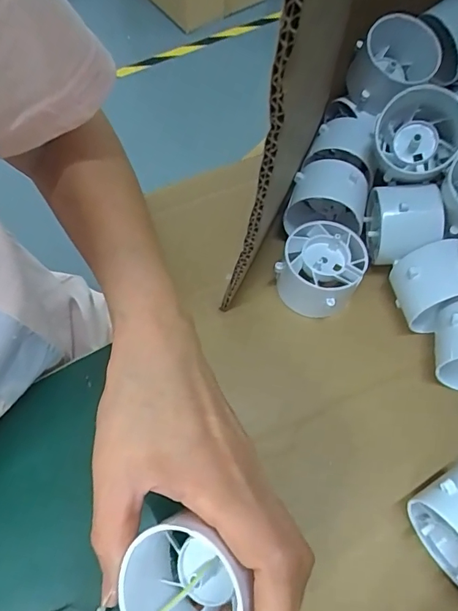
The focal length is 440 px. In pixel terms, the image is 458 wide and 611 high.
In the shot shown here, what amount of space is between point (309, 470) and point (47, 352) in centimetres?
16.1

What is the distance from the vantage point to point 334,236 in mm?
263

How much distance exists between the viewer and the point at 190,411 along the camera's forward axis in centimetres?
17.5

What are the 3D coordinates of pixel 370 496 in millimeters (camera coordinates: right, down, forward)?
(74, 101, 233)

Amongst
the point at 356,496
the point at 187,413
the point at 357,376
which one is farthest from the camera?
the point at 357,376

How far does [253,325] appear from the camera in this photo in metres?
0.279

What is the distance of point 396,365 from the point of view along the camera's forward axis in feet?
0.878

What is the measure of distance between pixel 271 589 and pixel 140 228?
183 millimetres

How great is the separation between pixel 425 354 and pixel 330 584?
5.50 inches

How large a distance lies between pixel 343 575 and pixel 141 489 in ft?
0.373

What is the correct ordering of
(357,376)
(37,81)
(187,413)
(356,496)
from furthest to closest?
(357,376) > (356,496) > (37,81) > (187,413)

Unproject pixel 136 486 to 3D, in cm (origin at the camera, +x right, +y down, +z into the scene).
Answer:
(-3.6, 7.1, 17.3)

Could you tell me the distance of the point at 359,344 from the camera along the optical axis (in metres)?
0.275

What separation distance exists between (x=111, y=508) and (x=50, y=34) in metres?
0.196

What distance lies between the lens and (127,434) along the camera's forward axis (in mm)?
175

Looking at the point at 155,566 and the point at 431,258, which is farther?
the point at 431,258

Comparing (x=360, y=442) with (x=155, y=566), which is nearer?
(x=155, y=566)

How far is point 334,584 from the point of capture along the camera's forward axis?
21.2 centimetres

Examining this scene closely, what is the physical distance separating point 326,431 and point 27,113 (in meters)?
0.225

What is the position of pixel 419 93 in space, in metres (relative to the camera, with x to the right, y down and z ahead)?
(0.109, -0.121, 0.253)

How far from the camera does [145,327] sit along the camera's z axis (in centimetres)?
20.2

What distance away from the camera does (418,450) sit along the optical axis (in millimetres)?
245

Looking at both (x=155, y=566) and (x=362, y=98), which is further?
(x=362, y=98)
